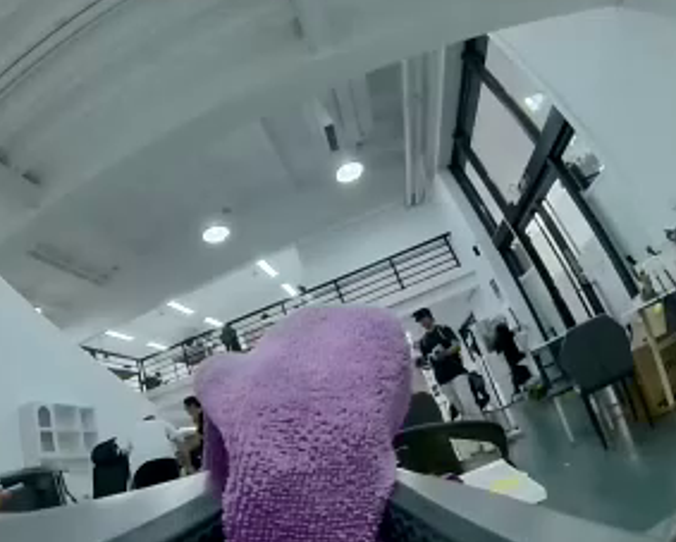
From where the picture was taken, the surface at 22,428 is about 302.9 cm away.
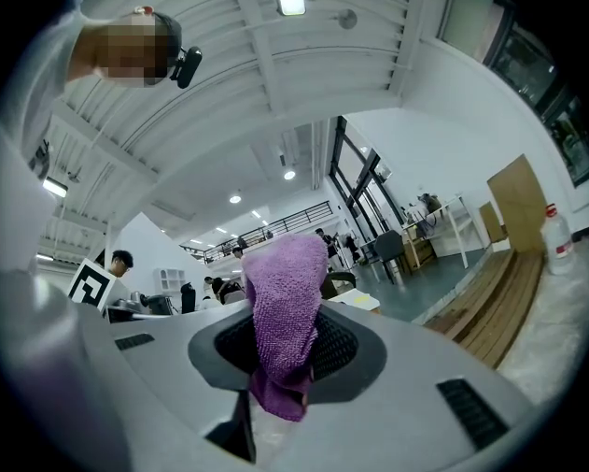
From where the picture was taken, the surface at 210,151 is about 136.2 cm away.
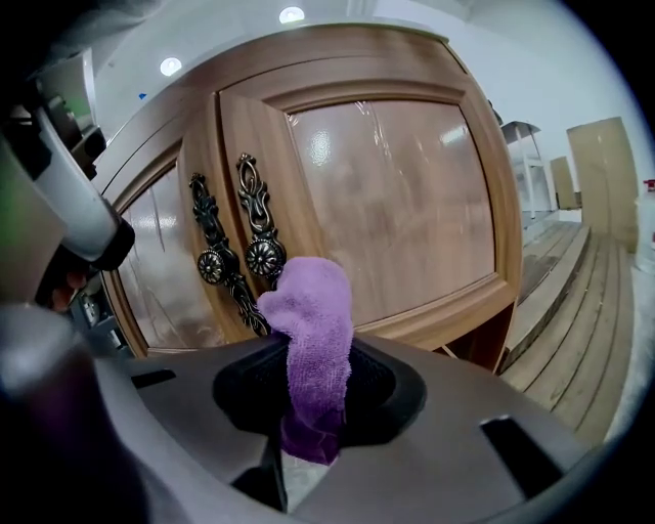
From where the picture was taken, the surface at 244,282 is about 9.9 cm away.
